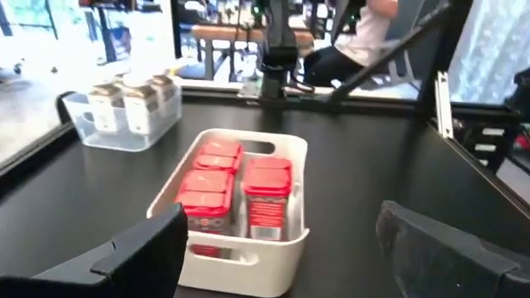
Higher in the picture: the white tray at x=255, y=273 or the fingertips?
The fingertips are higher in the picture.

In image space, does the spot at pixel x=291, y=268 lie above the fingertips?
No.

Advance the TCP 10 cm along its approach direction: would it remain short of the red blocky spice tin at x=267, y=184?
yes

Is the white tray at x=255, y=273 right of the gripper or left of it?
Left!

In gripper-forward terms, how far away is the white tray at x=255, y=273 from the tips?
About 0.110 m along the axis.

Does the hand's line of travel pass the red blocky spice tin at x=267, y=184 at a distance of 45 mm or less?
no

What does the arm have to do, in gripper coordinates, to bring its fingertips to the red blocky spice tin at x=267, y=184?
Move the gripper 0.001 m to the right, 0.062 m down and 0.172 m forward.

